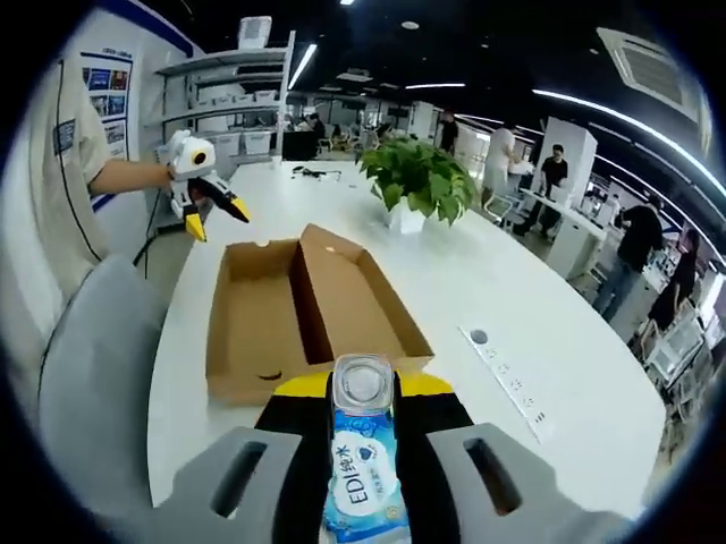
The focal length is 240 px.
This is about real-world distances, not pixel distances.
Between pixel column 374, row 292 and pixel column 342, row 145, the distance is 5580 millimetres.
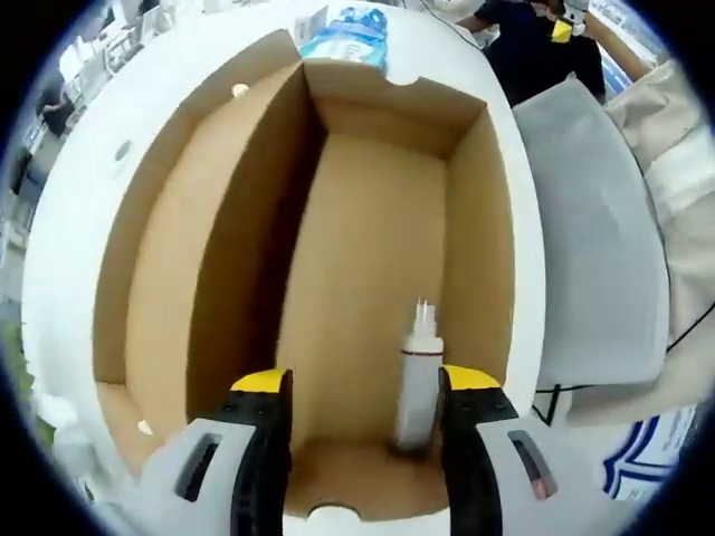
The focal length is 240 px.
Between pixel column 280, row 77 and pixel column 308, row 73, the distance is 26 millimetres.
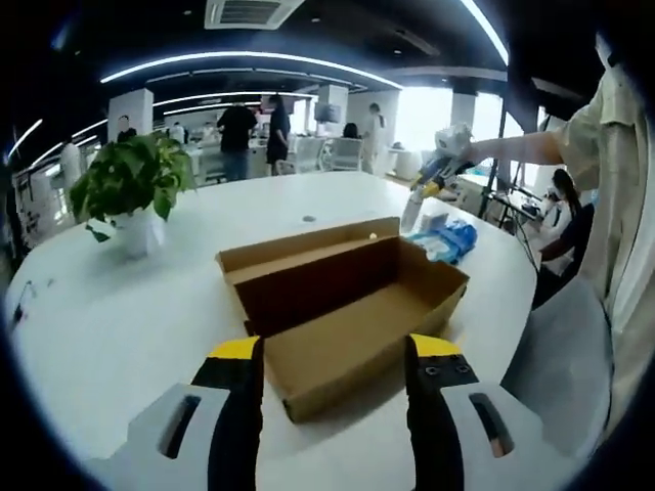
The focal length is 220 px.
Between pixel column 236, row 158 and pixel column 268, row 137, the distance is 510 millimetres.
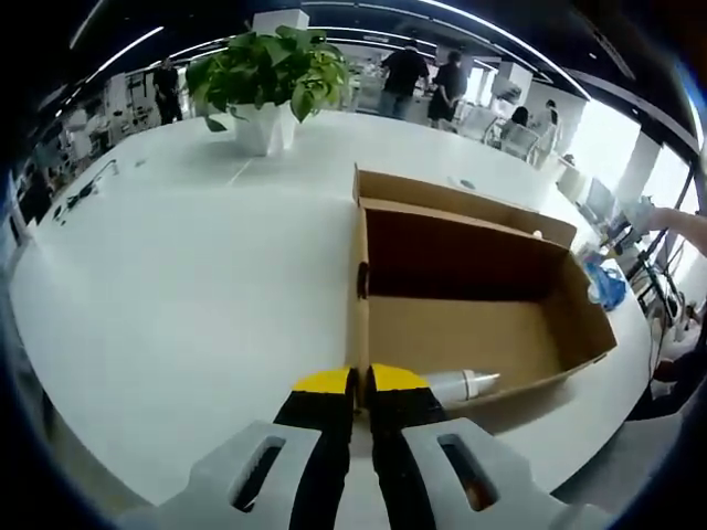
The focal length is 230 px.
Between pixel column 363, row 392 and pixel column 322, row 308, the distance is 136 millimetres.
